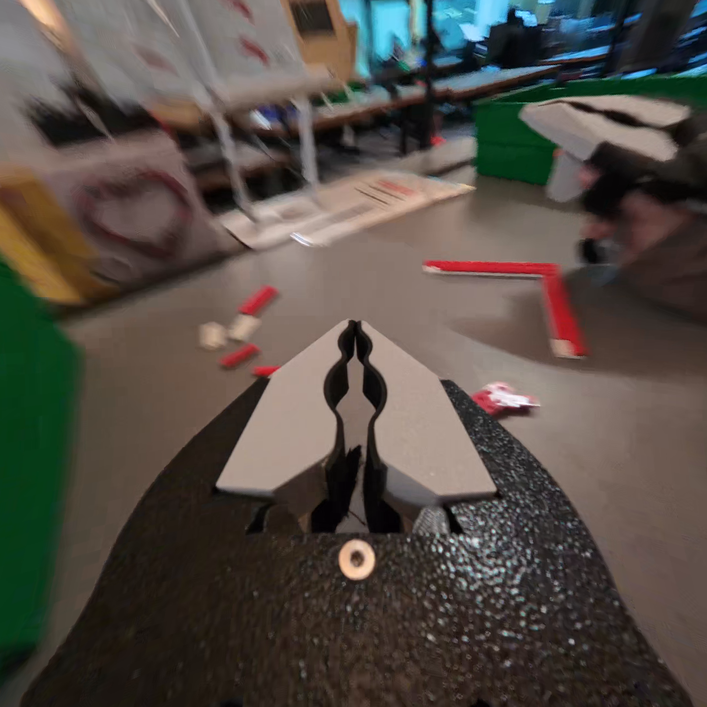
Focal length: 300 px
Give me the direct distance from the spot at pixel [560, 284] to the spot at pixel [72, 400]. [centimetres]
Answer:
Straight line: 44.5 cm.
Does the camera see the spot at pixel [450, 187] at a greater distance than the spot at pixel [370, 389]? Reply YES or NO.
Answer:
YES.
How far does the spot at pixel [323, 511] lie from the point of view of this shot? [centimetres]
Answer:
Roughly 16.5 cm from the viewpoint.
How much deeper does the spot at pixel [560, 284] sit in the image than the spot at pixel [519, 496]? [centimetres]
Answer:
I'd say 21.2 cm.
I'd like the distance from the camera to the spot at pixel [72, 400]. [centimetres]
Answer:
25.3 cm, roughly.
What distance separates the spot at pixel [519, 496] from the spot at pixel [370, 389]? [centimetres]
Answer:
They're about 5.5 cm apart.
How far apart are the spot at pixel [323, 511] and the spot at pixel [662, 210] in real space, point to point? [centimetres]
Answer:
Close to 30.1 cm.
Range to the spot at pixel [662, 210]? [centimetres]
Answer:
About 20.6 cm from the camera.
